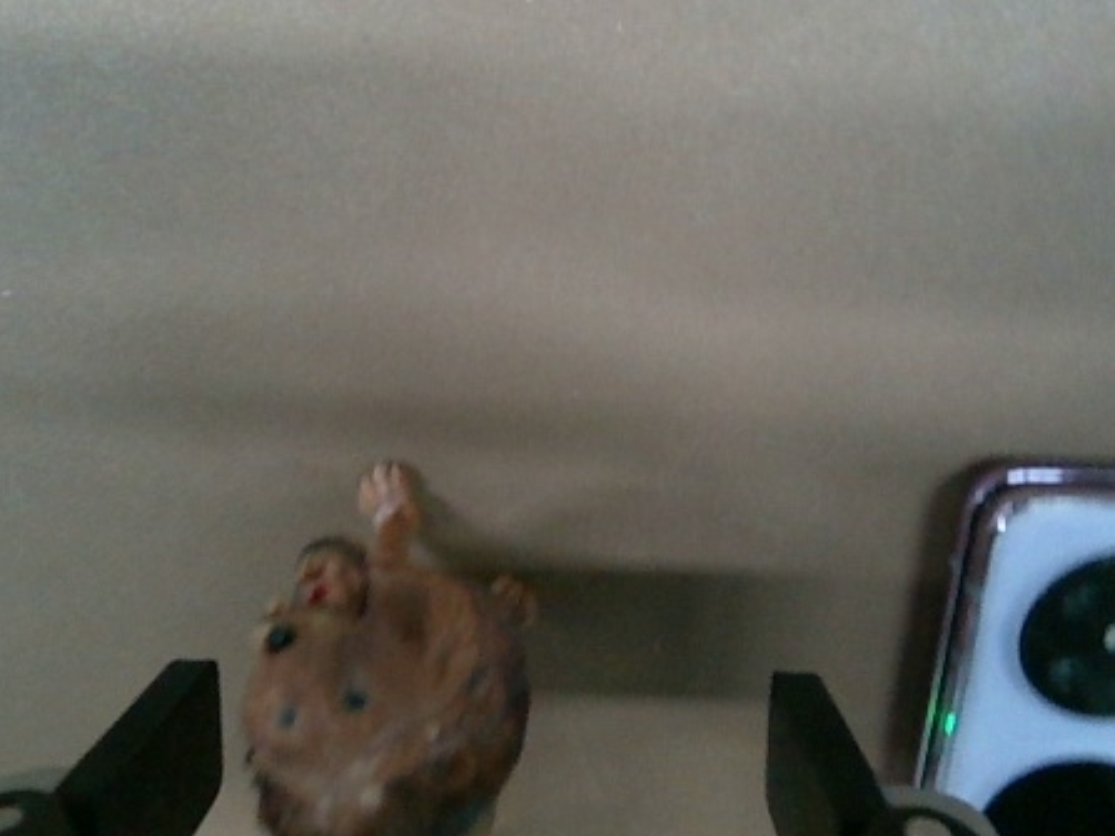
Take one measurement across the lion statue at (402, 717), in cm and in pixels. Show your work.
Actual size ≈ 3.6 cm
Edge pixels: (248, 684), (521, 743)
Size in pixels = √((521 - 248)² + (743 - 684)²) = 279 px
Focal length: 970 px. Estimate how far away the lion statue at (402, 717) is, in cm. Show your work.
Depth = focal length · actual size / size in pixels = 970 · 3.6 / 279 = 12.5 cm
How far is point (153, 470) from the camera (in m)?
0.16
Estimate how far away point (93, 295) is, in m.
0.15
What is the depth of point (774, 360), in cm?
15.1
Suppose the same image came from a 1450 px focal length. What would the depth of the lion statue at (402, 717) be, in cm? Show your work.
Depth = focal length · actual size / size in pixels = 1450 · 3.6 / 279 = 18.7 cm
